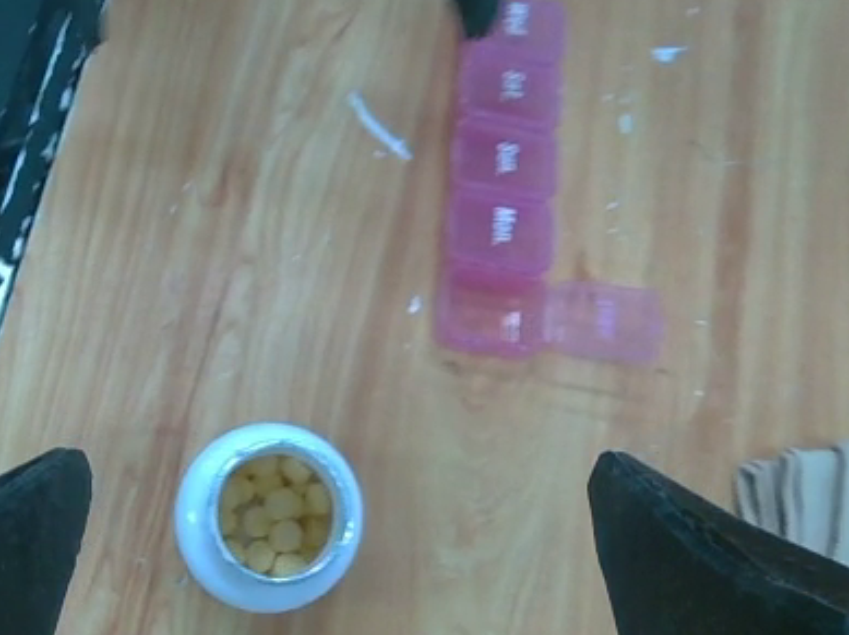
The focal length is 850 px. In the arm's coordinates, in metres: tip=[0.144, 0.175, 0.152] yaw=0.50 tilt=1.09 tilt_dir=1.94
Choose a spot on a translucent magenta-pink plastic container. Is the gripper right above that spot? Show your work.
Translucent magenta-pink plastic container: pixel (494, 232)
Going straight down, the gripper lands at: (280, 494)
Gap right in the image ~ 0.082 m
Gap up in the image ~ 0.095 m
Image right, in the arm's axes = (cos(yaw), sin(yaw)) = (cos(0.50), sin(0.50)) = (0.878, 0.479)
Image up, in the arm's axes = (-sin(yaw), cos(yaw)) = (-0.479, 0.878)
Move = gap right * image right + gap up * image up = 0.082 * (0.878, 0.479) + 0.095 * (-0.479, 0.878) = (0.026, 0.123) m
New position = tip + move = (0.144, 0.175) + (0.026, 0.123) = (0.170, 0.298) m
Distance to move = sqrt(0.026**2 + 0.123**2) = 0.126 m
Lined up (within 0.02 m)? 0.126 >= 0.02, so no
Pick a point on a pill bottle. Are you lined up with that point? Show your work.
Pill bottle: pixel (217, 566)
Going straight down, the gripper lands at: (280, 494)
Gap right in the image ~ -0.015 m
Gap up in the image ~ -0.018 m
Image right, in the arm's axes = (cos(yaw), sin(yaw)) = (cos(0.50), sin(0.50)) = (0.878, 0.479)
Image up, in the arm's axes = (-sin(yaw), cos(yaw)) = (-0.479, 0.878)
Move = gap right * image right + gap up * image up = -0.015 * (0.878, 0.479) + (-0.018) * (-0.479, 0.878) = (-0.005, -0.023) m
New position = tip + move = (0.144, 0.175) + (-0.005, -0.023) = (0.139, 0.152) m
Distance to move = sqrt((-0.005)**2 + (-0.023)**2) = 0.024 m
Lined up (within 0.02 m)? 0.024 >= 0.02, so no
